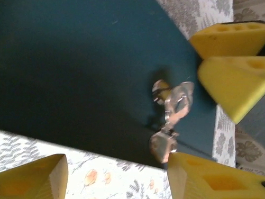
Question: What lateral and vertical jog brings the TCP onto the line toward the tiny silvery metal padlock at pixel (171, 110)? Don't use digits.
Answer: Twenty-five millimetres to the right, nineteen millimetres up.

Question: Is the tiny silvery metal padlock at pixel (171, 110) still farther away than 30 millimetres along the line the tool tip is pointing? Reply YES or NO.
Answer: NO.

